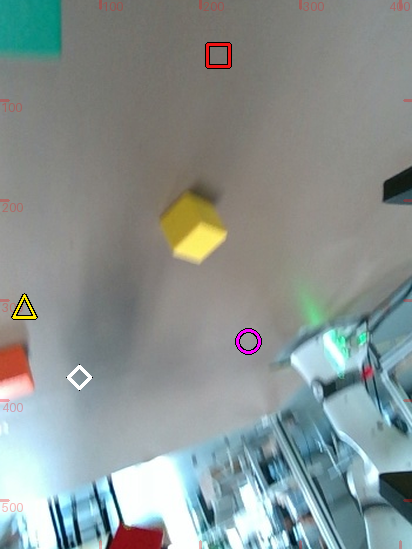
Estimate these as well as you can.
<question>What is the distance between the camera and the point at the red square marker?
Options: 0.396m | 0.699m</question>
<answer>0.396m</answer>
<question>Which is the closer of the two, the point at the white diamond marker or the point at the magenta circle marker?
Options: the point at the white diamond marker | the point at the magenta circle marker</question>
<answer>the point at the white diamond marker</answer>
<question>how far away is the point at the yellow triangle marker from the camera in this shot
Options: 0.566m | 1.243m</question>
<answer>0.566m</answer>
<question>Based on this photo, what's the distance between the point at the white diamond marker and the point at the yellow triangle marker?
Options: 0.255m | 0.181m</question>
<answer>0.255m</answer>
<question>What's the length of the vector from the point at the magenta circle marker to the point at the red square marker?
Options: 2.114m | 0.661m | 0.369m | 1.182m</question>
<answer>0.661m</answer>
